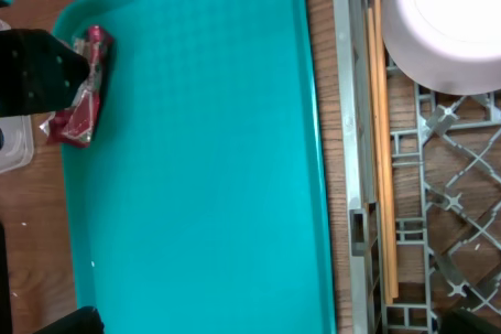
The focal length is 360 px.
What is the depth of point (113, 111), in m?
0.40
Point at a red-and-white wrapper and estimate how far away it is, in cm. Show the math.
Pixel: (68, 128)
Endpoints: (63, 141), (106, 31)
Size in the image = √((106 − 63)² + (141 − 31)²) = 118 px
Physical size ≈ 12.9 cm
Depth = focal length × physical size ÷ size in the image = 360 × 12.9 ÷ 118 = 39.4 cm
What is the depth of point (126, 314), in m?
0.41
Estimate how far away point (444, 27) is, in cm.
20.7
